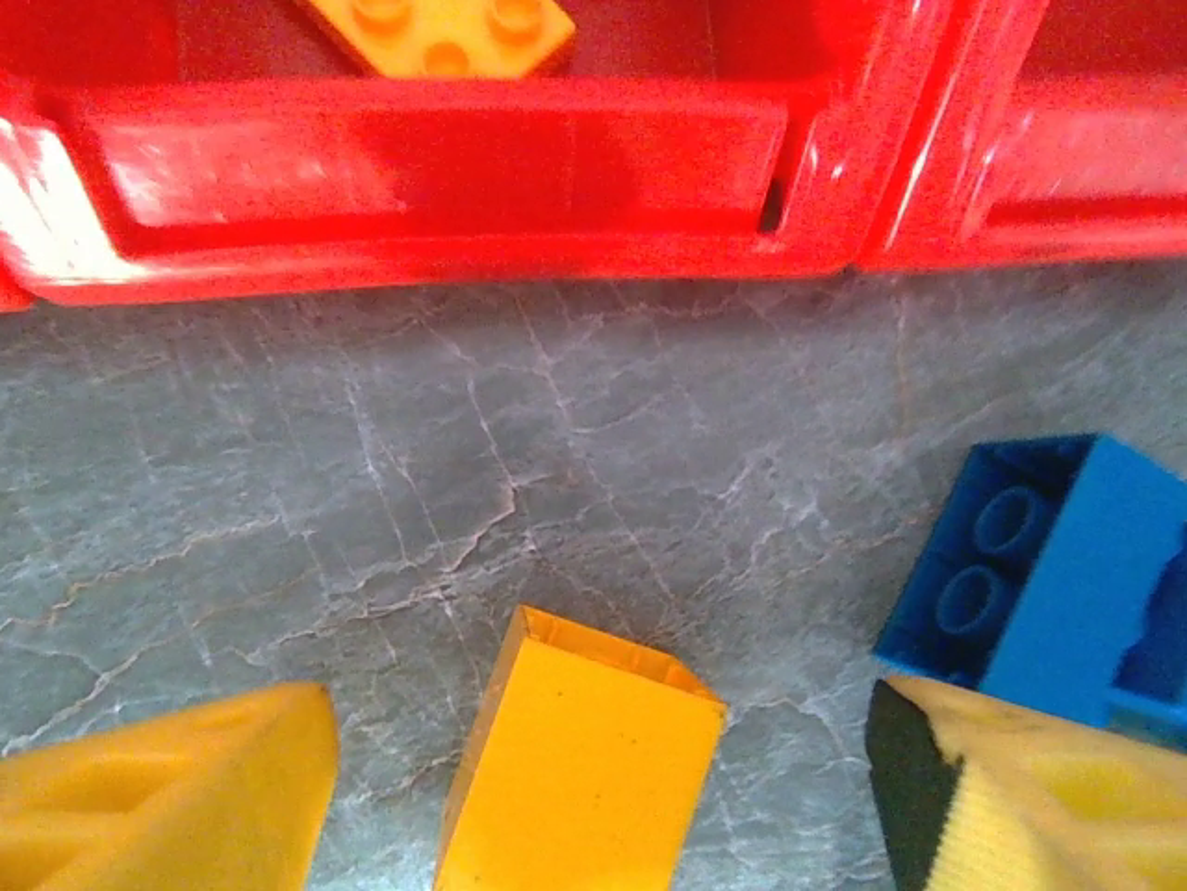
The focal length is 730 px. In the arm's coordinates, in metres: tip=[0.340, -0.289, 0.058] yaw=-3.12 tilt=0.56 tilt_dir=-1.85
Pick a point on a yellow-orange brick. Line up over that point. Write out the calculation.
Yellow-orange brick: at (581, 760)
Where the gripper would land: (582, 698)
Error right in the picture ≈ 0.000 m
Error up in the picture ≈ -0.009 m
Picture right, in the arm's axes = (cos(yaw), sin(yaw)) = (cos(-3.12), sin(-3.12)) = (-1.000, -0.022)
Picture up, in the arm's axes = (-sin(yaw), cos(yaw)) = (0.022, -1.000)
Move = error right × picture right + error up × picture up = 0.000 × (-1.000, -0.022) + (-0.009) × (0.022, -1.000) = (0.000, 0.009) m
Goal = tip + move = (0.340, -0.289) + (0.000, 0.009) = (0.340, -0.280) m
Length of the move = √(0.000² + 0.009²) = 0.009 m
Lined up before moving (within 0.02 m)? 0.009 < 0.02, so yes
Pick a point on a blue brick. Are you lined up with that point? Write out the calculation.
Blue brick: at (1039, 576)
Where the gripper would land: (582, 698)
Error right in the picture ≈ 0.072 m
Error up in the picture ≈ 0.014 m
Picture right, in the arm's axes = (cos(yaw), sin(yaw)) = (cos(-3.12), sin(-3.12)) = (-1.000, -0.022)
Picture up, in the arm's axes = (-sin(yaw), cos(yaw)) = (0.022, -1.000)
Move = error right × picture right + error up × picture up = 0.072 × (-1.000, -0.022) + 0.014 × (0.022, -1.000) = (-0.072, -0.016) m
Goal = tip + move = (0.340, -0.289) + (-0.072, -0.016) = (0.268, -0.305) m
Length of the move = √((-0.072)² + (-0.016)²) = 0.074 m
Lined up (within 0.02 m)? 0.074 ≥ 0.02, so no
